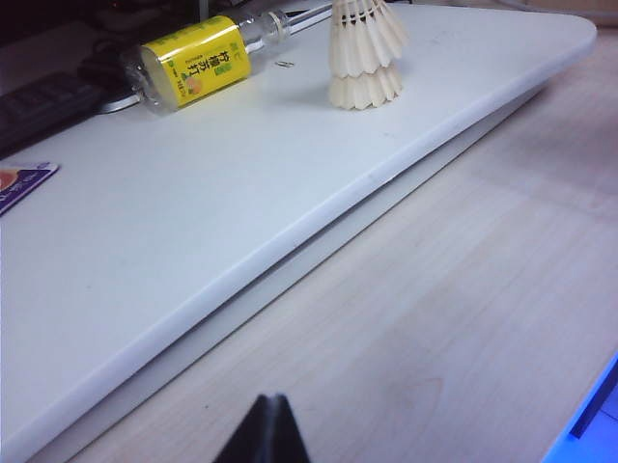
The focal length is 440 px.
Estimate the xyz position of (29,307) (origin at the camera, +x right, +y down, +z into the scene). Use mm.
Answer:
(-159, 41, 243)

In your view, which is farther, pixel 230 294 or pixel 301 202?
pixel 301 202

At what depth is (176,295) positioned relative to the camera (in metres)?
0.228

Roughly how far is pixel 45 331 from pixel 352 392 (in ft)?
0.527

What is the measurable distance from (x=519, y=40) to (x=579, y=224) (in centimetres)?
19.7

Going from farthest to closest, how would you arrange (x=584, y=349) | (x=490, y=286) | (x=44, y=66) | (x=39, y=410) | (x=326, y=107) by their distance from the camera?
(x=44, y=66) > (x=326, y=107) > (x=490, y=286) > (x=584, y=349) > (x=39, y=410)

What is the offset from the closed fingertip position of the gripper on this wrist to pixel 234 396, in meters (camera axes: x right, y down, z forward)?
(-0.036, 0.051, 0.143)

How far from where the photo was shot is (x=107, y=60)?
48.3 centimetres

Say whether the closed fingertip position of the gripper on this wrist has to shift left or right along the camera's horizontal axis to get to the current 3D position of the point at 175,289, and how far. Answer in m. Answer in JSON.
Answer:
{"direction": "left", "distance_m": 0.066}

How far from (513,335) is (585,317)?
40 millimetres

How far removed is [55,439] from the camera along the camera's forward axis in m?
0.197

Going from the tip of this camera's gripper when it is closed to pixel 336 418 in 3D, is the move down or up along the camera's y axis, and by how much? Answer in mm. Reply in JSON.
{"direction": "down", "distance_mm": 54}

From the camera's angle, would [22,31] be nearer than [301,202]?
No

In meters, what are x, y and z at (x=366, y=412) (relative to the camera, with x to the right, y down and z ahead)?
(0.024, 0.089, 0.218)

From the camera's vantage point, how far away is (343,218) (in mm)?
286

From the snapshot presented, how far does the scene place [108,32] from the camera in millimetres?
535

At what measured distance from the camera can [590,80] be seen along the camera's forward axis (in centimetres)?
42.8

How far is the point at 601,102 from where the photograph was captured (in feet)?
1.294

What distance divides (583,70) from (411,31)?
0.179m

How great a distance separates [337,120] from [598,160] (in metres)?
0.200

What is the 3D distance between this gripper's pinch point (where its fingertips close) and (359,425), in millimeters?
134

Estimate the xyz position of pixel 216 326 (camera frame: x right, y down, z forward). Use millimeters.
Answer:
(-58, 54, 251)

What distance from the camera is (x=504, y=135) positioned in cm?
38.2

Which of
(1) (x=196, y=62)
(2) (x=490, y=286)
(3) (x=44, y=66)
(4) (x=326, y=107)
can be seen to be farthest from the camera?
(3) (x=44, y=66)

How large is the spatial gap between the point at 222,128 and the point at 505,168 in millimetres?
234

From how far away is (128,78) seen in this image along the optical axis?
42.2cm

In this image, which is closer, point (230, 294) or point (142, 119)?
point (230, 294)
